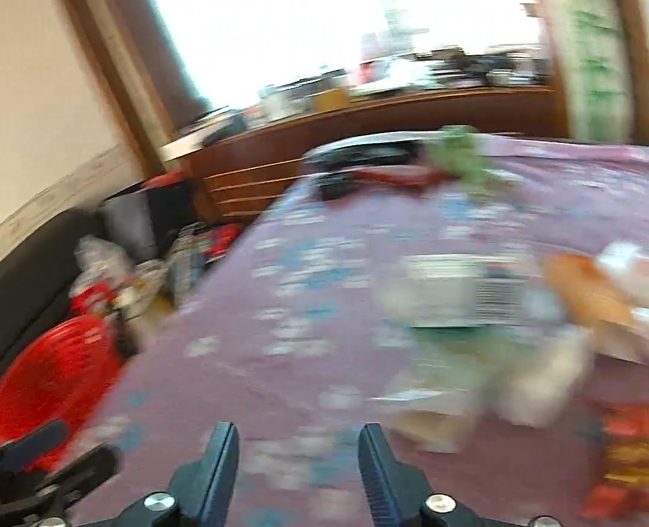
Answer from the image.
Query: Please estimate how far pixel x=587, y=181 lies from pixel x=328, y=221. Answer in centimeters.
Result: 38.0 centimeters.
Query: Please estimate how far pixel x=275, y=377 lies from pixel x=274, y=73. Answer in centimeters.
Result: 109.0 centimeters.
Query: Please estimate how far pixel x=284, y=446 lies from pixel x=336, y=439. Answer in centimeters.
Result: 3.6 centimeters.
Query: Which of the two, pixel x=587, y=181 or pixel x=404, y=310, is further from the camera?
Result: Pixel x=587, y=181.
Query: From the camera, how far is pixel x=328, y=221, in centimeters?
Result: 49.1 centimeters.
